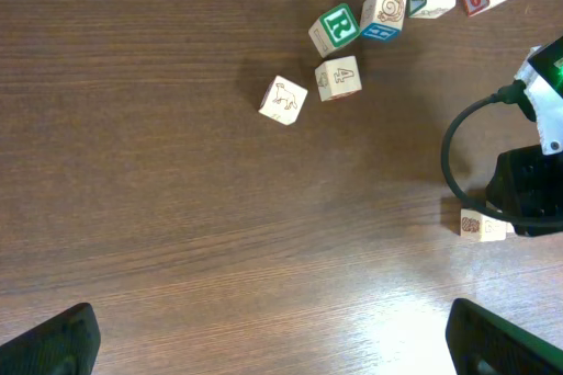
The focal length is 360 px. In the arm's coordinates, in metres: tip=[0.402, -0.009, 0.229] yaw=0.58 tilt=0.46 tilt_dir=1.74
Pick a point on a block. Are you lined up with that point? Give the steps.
Block: pixel (285, 95)
Where the gripper would land: (223, 221)
Gap right in the image ≈ 0.049 m
Gap up in the image ≈ 0.110 m
Image right, in the arm's axes = (cos(yaw), sin(yaw)) = (cos(0.58), sin(0.58)) = (0.836, 0.548)
Image up, in the arm's axes = (-sin(yaw), cos(yaw)) = (-0.548, 0.836)
Move = gap right × image right + gap up × image up = 0.049 × (0.836, 0.548) + 0.110 × (-0.548, 0.836) = (-0.019, 0.119) m
Target = tip + move = (0.402, -0.009) + (-0.019, 0.119) = (0.383, 0.110) m
Length of the move = √((-0.019)² + 0.119²) = 0.121 m
Lined up (within 0.02 m)? 0.121 ≥ 0.02, so no
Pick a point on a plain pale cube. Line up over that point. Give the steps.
Plain pale cube: pixel (483, 228)
Where the gripper would land: (223, 221)
Gap right in the image ≈ 0.254 m
Gap up in the image ≈ -0.008 m
Image right, in the arm's axes = (cos(yaw), sin(yaw)) = (cos(0.58), sin(0.58)) = (0.836, 0.548)
Image up, in the arm's axes = (-sin(yaw), cos(yaw)) = (-0.548, 0.836)
Move = gap right × image right + gap up × image up = 0.254 × (0.836, 0.548) + (-0.008) × (-0.548, 0.836) = (0.217, 0.133) m
Target = tip + move = (0.402, -0.009) + (0.217, 0.133) = (0.619, 0.124) m
Length of the move = √(0.217² + 0.133²) = 0.255 m
Lined up before moving (within 0.02 m)? 0.255 ≥ 0.02, so no
